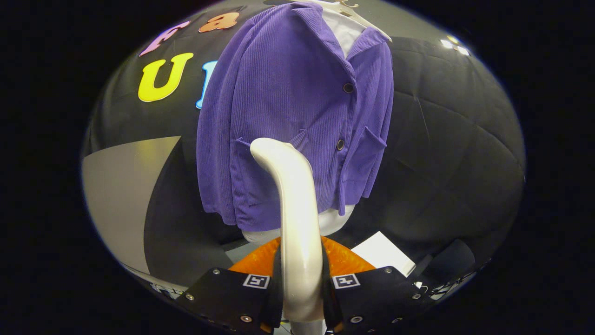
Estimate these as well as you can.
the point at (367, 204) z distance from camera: 33.1 inches
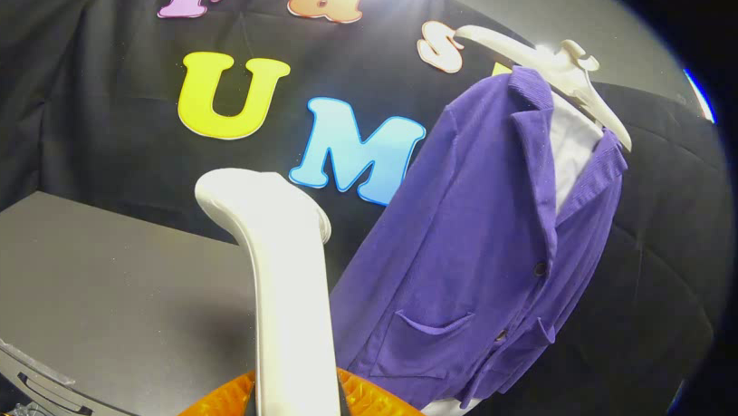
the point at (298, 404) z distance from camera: 3.0 inches
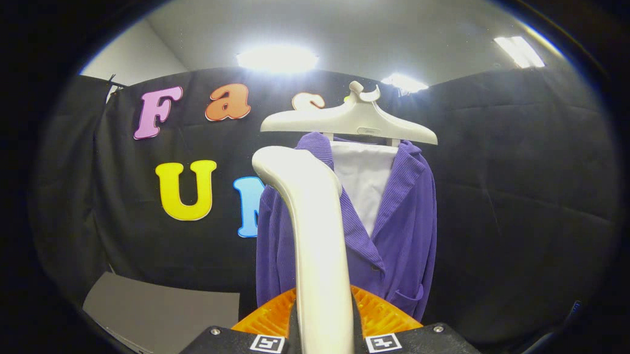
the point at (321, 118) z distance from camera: 13.7 inches
